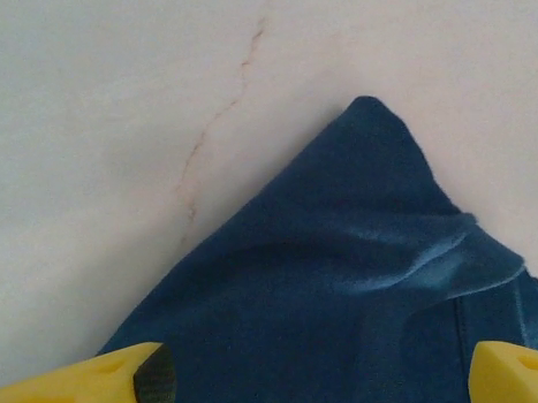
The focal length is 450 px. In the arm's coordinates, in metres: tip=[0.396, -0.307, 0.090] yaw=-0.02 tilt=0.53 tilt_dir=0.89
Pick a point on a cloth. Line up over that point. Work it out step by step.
Cloth: pixel (336, 313)
Where the gripper would land: (263, 300)
Offset right in the image: about 0.026 m
Offset up in the image: about -0.008 m
Image right, in the arm's axes = (cos(yaw), sin(yaw)) = (cos(-0.02), sin(-0.02)) = (1.000, -0.020)
Image up, in the arm's axes = (-sin(yaw), cos(yaw)) = (0.020, 1.000)
Move = offset right * image right + offset up * image up = 0.026 * (1.000, -0.020) + (-0.008) * (0.020, 1.000) = (0.026, -0.009) m
New position = tip + move = (0.396, -0.307) + (0.026, -0.009) = (0.422, -0.316) m
Distance to move = sqrt(0.026^2 + (-0.009)^2) = 0.028 m
Lined up before moving (within 0.02 m)? 0.028 >= 0.02, so no
